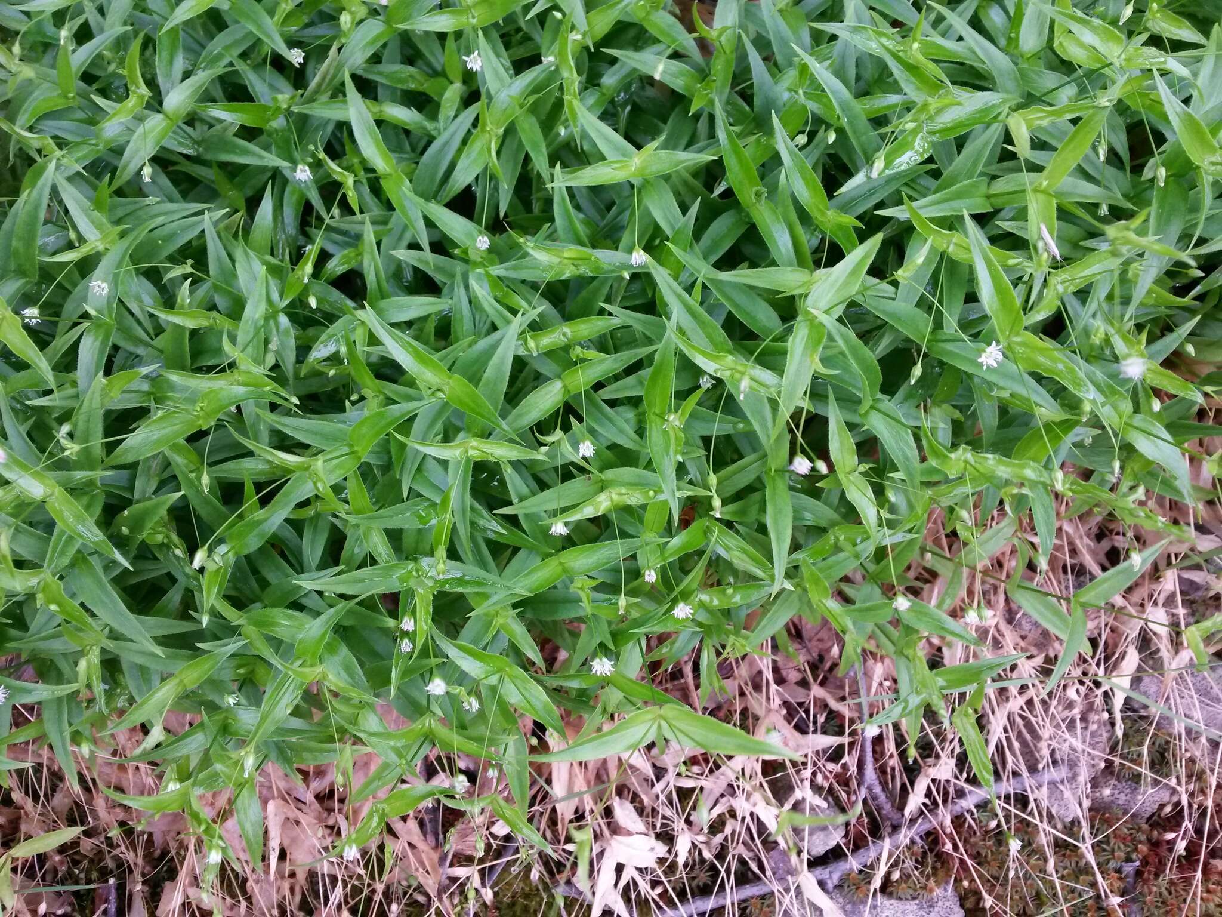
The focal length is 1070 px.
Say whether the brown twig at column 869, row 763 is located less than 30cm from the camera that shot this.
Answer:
No
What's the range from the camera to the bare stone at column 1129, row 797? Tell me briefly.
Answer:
The bare stone at column 1129, row 797 is at a depth of 63.3cm.
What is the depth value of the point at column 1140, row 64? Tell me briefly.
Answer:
The point at column 1140, row 64 lies at roughly 45.5cm from the camera.
